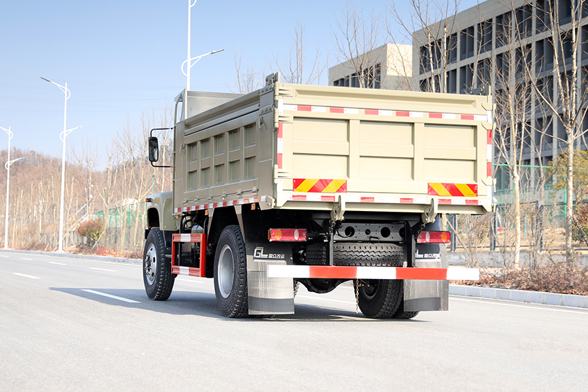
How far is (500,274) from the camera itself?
53.6 feet

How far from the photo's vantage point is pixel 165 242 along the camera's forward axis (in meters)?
12.3

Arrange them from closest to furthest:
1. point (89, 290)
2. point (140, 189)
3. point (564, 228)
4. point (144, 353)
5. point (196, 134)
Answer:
point (144, 353), point (196, 134), point (89, 290), point (564, 228), point (140, 189)

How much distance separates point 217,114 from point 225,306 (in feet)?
9.08

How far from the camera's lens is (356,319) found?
9.98m

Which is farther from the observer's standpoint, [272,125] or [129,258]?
[129,258]

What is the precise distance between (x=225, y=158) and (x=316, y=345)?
3644mm

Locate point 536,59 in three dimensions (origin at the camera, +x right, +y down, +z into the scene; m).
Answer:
(15.89, -8.96, 45.53)

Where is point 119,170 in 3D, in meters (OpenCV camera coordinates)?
(-12.16, -1.76, 48.59)

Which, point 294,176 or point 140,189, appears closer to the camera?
point 294,176

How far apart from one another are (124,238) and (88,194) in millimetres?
10186

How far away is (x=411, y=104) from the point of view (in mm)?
8828

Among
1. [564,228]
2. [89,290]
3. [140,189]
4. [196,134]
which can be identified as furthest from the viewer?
[140,189]

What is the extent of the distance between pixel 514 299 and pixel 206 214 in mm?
6923

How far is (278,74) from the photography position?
27.7ft

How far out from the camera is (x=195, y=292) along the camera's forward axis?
580 inches

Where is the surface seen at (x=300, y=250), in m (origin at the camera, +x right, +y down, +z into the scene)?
(0.09, 0.75, 9.62)

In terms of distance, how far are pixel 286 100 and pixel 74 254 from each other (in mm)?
35665

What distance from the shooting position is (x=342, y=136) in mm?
8594

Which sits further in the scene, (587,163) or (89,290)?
(587,163)

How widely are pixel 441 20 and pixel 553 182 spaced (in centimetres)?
2030

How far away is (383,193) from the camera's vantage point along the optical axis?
862 centimetres

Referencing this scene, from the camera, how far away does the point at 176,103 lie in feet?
40.8
